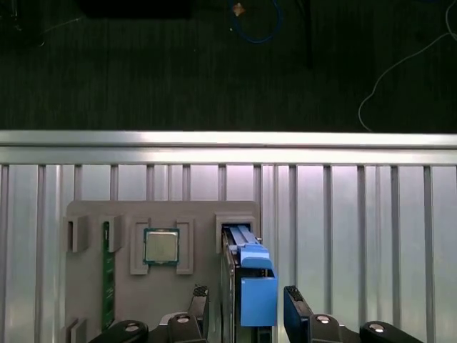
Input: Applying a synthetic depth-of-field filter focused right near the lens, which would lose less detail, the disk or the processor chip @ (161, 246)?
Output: The disk.
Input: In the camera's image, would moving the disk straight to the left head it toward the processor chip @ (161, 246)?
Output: Yes.
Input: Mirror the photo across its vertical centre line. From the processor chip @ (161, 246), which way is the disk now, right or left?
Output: Left.
